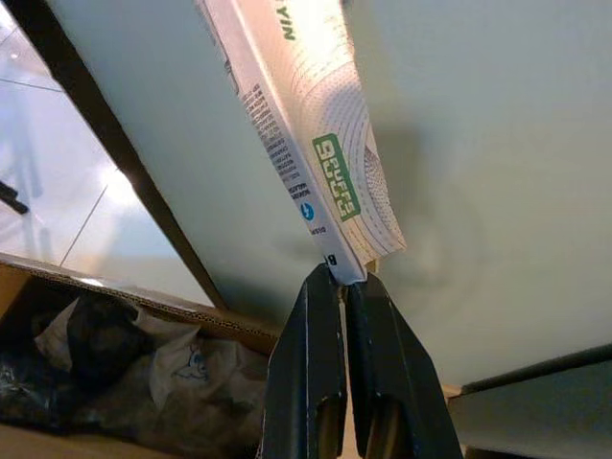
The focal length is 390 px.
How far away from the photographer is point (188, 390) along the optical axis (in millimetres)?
552

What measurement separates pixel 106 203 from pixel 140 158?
30.27 inches

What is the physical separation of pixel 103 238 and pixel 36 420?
531 mm

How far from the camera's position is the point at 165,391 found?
540 mm

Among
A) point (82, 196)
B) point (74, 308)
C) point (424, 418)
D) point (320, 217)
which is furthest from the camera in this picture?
point (82, 196)

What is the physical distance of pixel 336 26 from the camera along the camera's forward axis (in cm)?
9.8

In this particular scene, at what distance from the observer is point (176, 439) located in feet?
1.71

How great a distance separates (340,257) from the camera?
9.6 centimetres

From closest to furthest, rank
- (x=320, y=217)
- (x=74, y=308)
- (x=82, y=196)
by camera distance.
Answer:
1. (x=320, y=217)
2. (x=74, y=308)
3. (x=82, y=196)

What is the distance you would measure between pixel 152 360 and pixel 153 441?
10.1cm

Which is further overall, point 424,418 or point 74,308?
point 74,308

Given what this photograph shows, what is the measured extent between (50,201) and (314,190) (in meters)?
1.05

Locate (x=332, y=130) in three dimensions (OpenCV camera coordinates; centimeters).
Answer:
(0.7, -2.5, 9.8)

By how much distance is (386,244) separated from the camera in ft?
0.35

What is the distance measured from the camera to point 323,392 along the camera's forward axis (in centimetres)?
6.5

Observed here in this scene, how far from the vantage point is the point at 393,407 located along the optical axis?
6.7cm

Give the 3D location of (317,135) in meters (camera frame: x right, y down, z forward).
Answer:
(0.003, -0.023, 0.095)

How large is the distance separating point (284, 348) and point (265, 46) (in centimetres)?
6.2

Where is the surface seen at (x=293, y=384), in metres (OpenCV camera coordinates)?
(-0.002, 0.027, 0.068)

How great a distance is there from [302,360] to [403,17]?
0.401 ft

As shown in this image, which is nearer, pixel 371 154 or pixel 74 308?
pixel 371 154

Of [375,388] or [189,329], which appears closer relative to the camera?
[375,388]

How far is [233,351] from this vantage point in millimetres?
592
